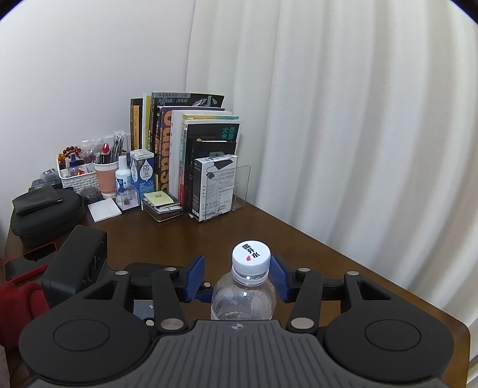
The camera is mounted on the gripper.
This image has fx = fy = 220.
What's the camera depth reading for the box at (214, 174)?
approximately 50.0 centimetres
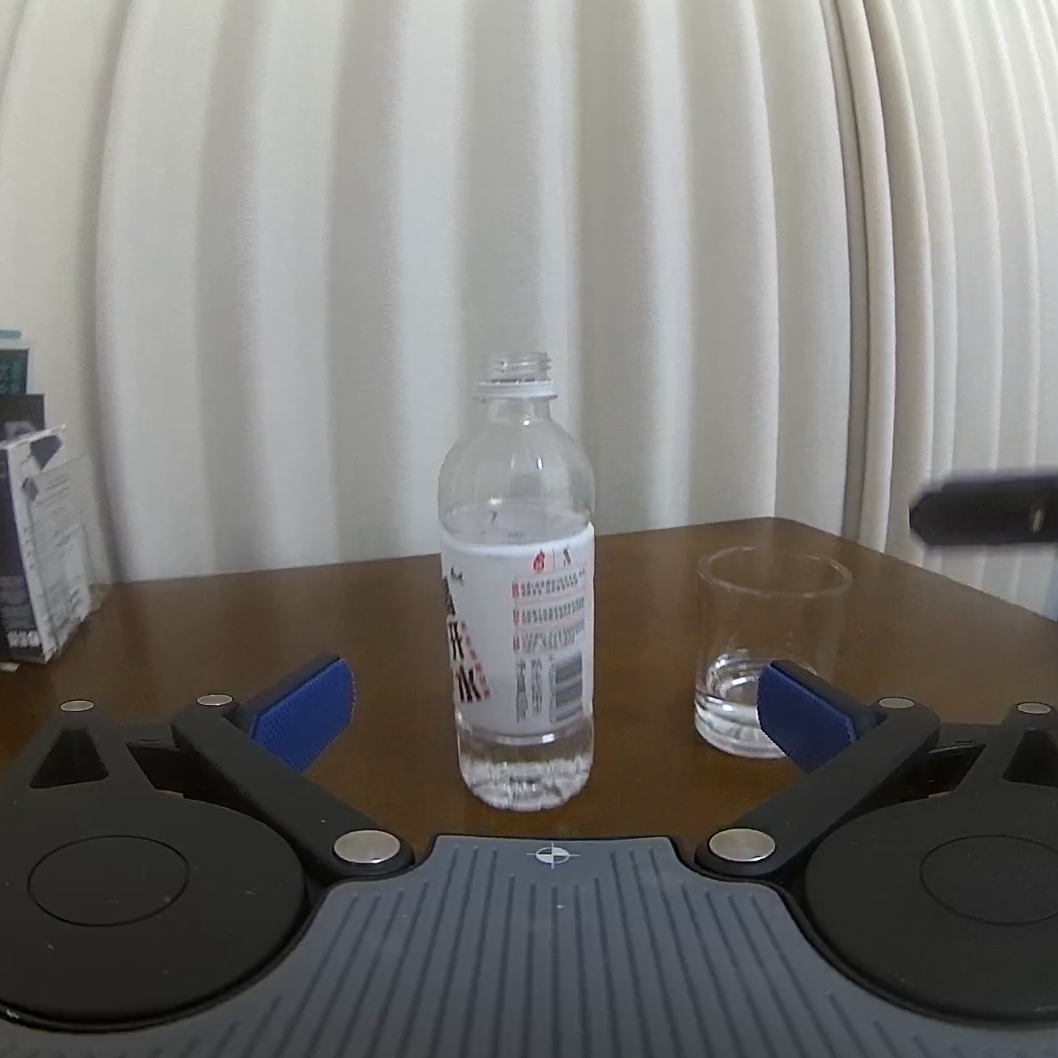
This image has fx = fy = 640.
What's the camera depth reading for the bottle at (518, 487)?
approximately 22.2 centimetres
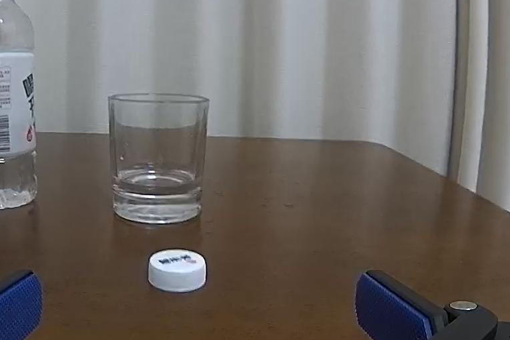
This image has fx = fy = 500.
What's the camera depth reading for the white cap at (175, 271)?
approximately 24.2 centimetres
